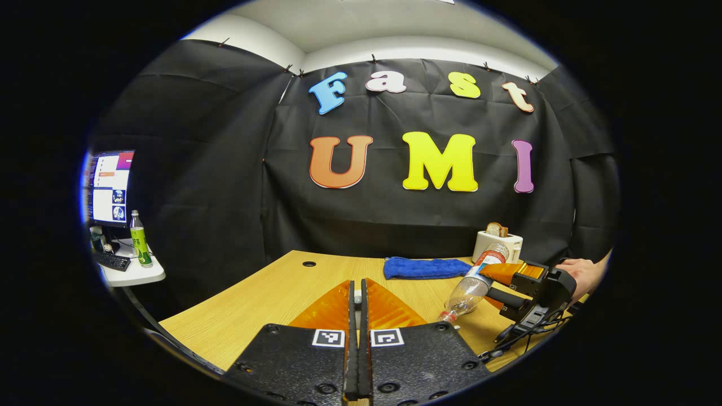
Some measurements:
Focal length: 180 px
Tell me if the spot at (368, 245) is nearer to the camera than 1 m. Yes
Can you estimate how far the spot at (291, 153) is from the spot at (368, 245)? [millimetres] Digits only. 634
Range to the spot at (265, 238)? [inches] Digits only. 32.3
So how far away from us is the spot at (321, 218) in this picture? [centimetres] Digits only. 79.9
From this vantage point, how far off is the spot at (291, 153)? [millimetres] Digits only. 839
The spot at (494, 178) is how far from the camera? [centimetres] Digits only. 63.5
